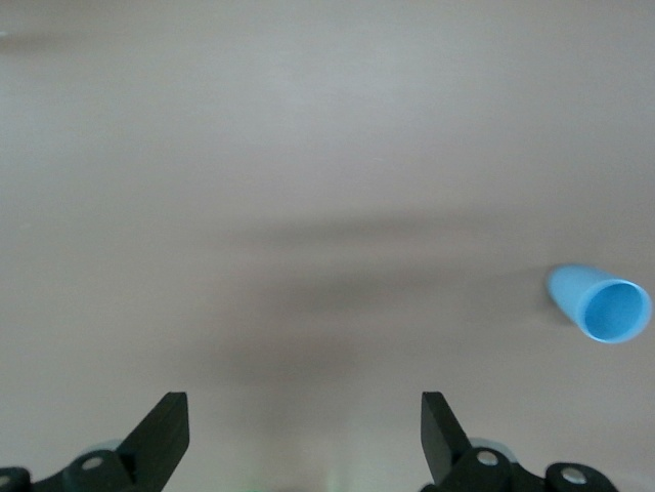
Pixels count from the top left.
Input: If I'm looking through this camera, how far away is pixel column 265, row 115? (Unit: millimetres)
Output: 502
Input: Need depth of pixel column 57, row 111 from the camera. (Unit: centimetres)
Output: 50.8
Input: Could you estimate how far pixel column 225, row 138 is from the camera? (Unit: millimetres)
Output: 513
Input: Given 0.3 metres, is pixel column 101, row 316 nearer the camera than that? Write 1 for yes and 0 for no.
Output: 0
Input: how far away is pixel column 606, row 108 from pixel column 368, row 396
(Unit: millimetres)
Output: 508
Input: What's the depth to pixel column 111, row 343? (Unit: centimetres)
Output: 60.6
